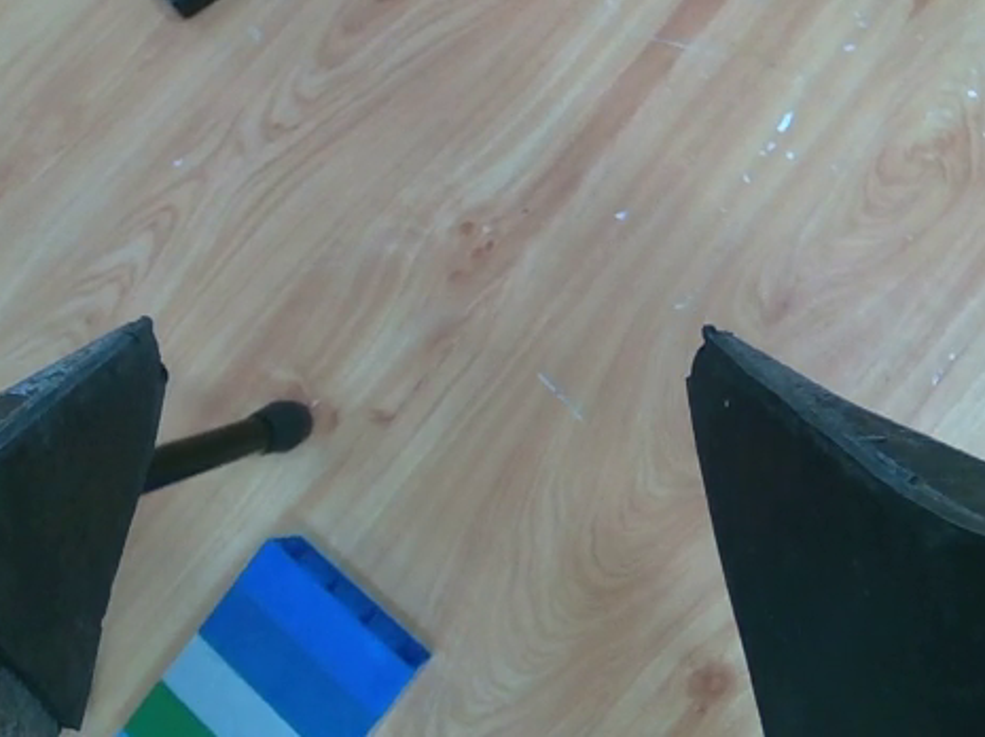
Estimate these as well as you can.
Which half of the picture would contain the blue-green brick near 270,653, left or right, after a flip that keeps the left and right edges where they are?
left

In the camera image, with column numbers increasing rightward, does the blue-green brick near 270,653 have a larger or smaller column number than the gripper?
smaller

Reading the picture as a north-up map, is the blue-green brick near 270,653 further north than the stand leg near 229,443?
no

